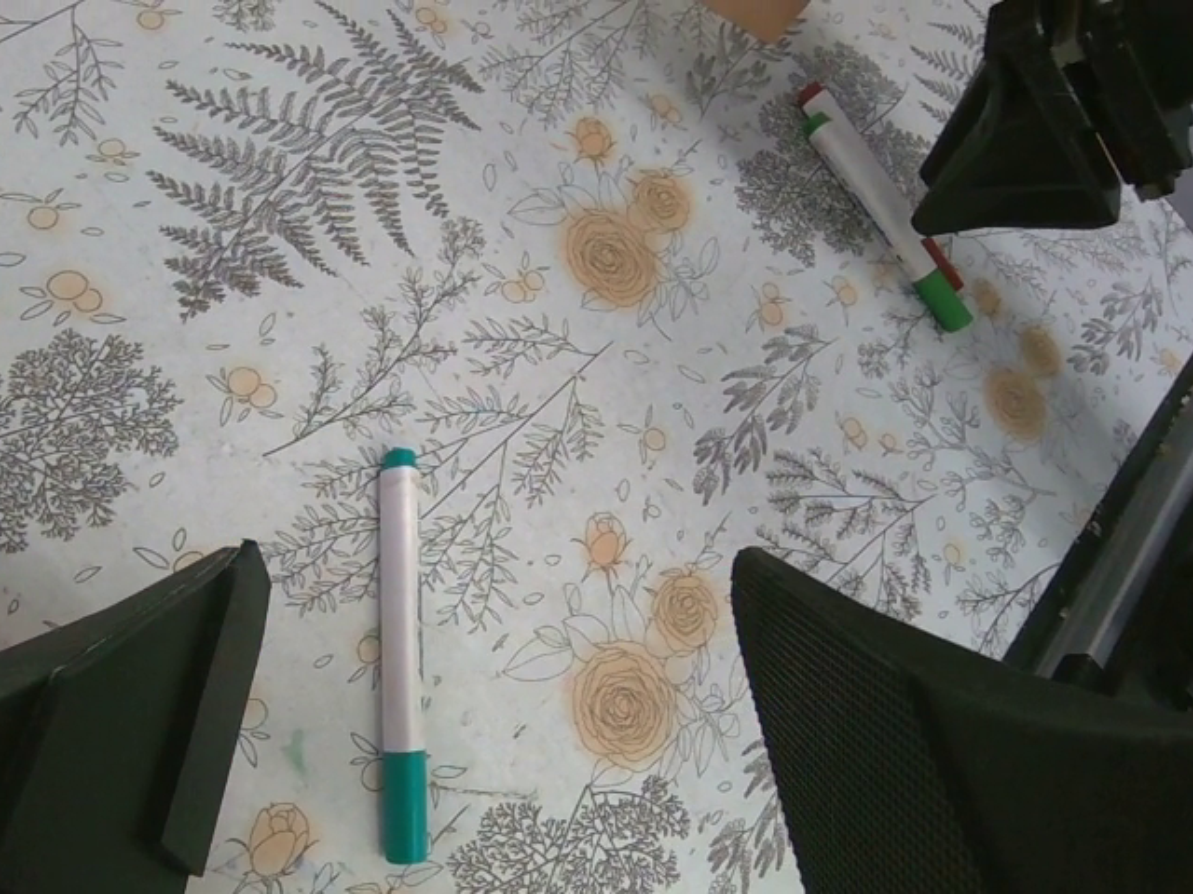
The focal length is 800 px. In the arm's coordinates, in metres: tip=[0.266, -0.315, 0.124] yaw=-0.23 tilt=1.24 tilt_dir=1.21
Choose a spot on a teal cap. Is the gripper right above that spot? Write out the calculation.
Teal cap: at (938, 297)
Spot straight below the gripper: (369, 628)
Gap right in the picture ~ 0.257 m
Gap up in the picture ~ 0.165 m
Picture right, in the arm's axes = (cos(yaw), sin(yaw)) = (cos(-0.23), sin(-0.23)) = (0.974, -0.228)
Picture up, in the arm's axes = (-sin(yaw), cos(yaw)) = (0.228, 0.974)
Move = gap right * picture right + gap up * picture up = 0.257 * (0.974, -0.228) + 0.165 * (0.228, 0.974) = (0.288, 0.102) m
New position = tip + move = (0.266, -0.315) + (0.288, 0.102) = (0.554, -0.213) m
Distance to move = sqrt(0.288**2 + 0.102**2) = 0.306 m
Lined up (within 0.02 m)? 0.306 >= 0.02, so no
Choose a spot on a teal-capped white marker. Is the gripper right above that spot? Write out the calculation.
Teal-capped white marker: at (405, 820)
Spot straight below the gripper: (369, 628)
Gap right in the picture ~ 0.013 m
Gap up in the picture ~ -0.055 m
Picture right, in the arm's axes = (cos(yaw), sin(yaw)) = (cos(-0.23), sin(-0.23)) = (0.974, -0.228)
Picture up, in the arm's axes = (-sin(yaw), cos(yaw)) = (0.228, 0.974)
Move = gap right * picture right + gap up * picture up = 0.013 * (0.974, -0.228) + (-0.055) * (0.228, 0.974) = (0.000, -0.057) m
New position = tip + move = (0.266, -0.315) + (0.000, -0.057) = (0.266, -0.372) m
Distance to move = sqrt(0.000**2 + (-0.057)**2) = 0.057 m
Lined up (within 0.02 m)? 0.057 >= 0.02, so no
